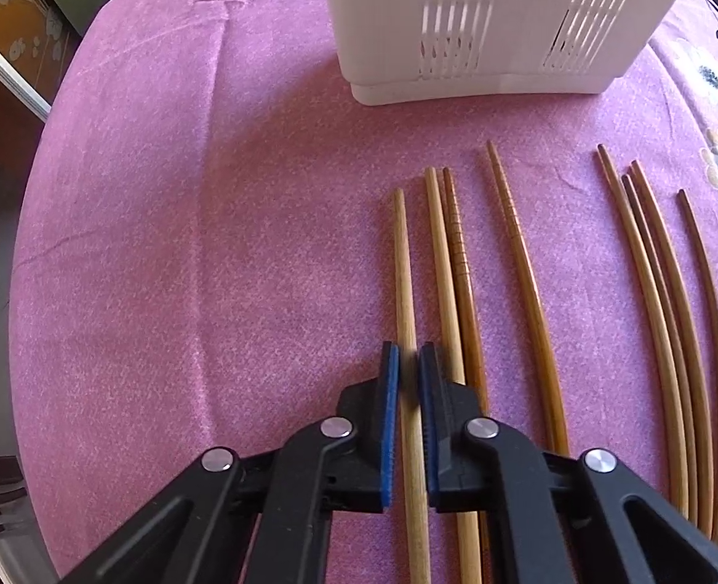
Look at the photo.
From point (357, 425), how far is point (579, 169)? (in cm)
13.6 cm
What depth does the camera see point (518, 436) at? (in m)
0.073 m
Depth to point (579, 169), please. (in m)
0.136 m
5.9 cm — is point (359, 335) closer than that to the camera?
nope
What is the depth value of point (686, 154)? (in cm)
13.1 cm
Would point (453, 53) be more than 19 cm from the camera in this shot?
nope
